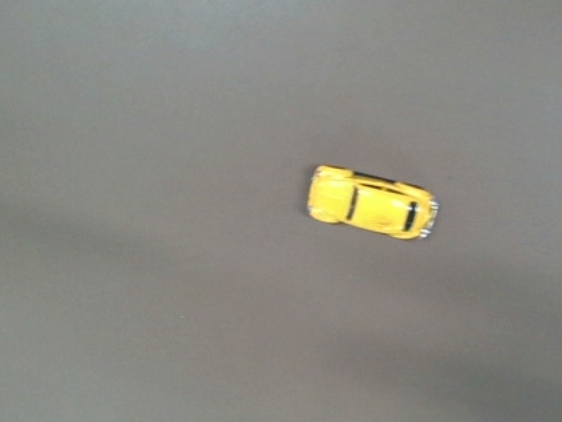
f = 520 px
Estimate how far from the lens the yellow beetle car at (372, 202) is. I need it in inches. Approximately 16.6in.
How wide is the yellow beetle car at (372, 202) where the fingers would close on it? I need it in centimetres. Around 4.6cm, I'd say.
